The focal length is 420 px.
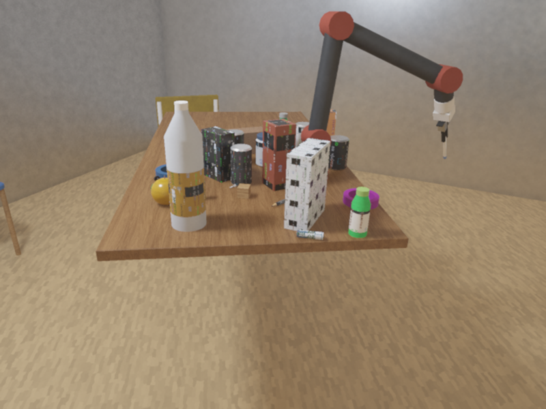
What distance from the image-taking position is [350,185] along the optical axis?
1351mm

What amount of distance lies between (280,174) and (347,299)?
117.0 centimetres

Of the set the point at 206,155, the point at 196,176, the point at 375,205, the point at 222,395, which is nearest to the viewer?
the point at 196,176

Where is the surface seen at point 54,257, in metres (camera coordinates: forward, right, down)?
(2.514, -1.314, 0.319)

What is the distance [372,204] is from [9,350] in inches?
66.88

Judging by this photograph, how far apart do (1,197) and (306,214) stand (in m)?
2.099

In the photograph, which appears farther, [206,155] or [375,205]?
[206,155]

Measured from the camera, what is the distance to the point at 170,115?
2184mm

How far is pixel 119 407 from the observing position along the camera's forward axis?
1.576 metres

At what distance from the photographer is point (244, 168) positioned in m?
1.288

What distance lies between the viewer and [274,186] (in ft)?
4.204

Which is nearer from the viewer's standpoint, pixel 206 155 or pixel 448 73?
pixel 448 73

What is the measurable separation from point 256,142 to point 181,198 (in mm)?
529

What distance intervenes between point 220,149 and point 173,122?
1.147 ft

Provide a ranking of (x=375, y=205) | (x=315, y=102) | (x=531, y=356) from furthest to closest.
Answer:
(x=531, y=356) > (x=315, y=102) > (x=375, y=205)

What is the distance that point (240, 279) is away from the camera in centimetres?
235.6

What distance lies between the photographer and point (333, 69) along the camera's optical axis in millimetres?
1228

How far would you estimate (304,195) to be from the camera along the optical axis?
1.008 meters

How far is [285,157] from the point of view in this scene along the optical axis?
1260 millimetres

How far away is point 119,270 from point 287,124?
1622 millimetres

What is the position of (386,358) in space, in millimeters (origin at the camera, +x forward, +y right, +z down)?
(1834, 500, 680)

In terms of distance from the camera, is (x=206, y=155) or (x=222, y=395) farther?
(x=222, y=395)

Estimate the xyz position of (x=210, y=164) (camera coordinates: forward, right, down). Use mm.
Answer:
(1355, -203, -130)
